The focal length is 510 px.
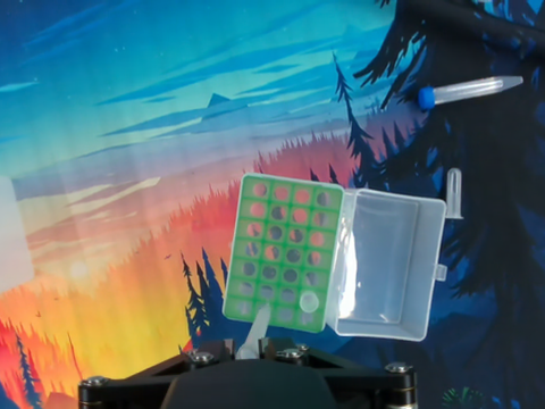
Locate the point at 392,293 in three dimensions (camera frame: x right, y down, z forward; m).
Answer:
(0.119, 0.088, 0.513)

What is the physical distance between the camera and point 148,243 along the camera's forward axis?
569 mm

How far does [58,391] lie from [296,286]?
33.6 cm

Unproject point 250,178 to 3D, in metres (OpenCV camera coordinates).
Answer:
(-0.019, -0.021, 0.430)

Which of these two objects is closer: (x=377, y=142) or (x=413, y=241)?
(x=413, y=241)

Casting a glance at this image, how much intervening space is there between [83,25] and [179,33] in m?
0.108

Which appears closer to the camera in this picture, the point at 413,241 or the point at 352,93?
the point at 413,241

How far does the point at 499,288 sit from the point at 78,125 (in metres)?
0.491

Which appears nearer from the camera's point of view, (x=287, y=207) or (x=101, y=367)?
(x=287, y=207)

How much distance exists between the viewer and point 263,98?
56.0 cm

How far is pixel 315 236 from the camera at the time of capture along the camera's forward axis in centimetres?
42.7

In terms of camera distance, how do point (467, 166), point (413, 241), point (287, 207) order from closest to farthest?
1. point (287, 207)
2. point (413, 241)
3. point (467, 166)

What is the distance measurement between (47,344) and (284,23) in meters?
0.446

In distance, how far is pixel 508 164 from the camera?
555 mm

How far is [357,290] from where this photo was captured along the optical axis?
0.522 m

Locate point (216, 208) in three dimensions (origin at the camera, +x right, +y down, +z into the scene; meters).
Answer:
(-0.062, 0.004, 0.566)

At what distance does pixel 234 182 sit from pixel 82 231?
0.181m

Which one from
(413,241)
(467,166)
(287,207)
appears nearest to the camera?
(287,207)

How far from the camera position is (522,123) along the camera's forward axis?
1.813ft

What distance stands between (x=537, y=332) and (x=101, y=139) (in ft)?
1.699

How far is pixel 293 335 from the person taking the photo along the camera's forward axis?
56.7 centimetres

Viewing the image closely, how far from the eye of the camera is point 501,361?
563mm

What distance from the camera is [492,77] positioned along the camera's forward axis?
0.549 m
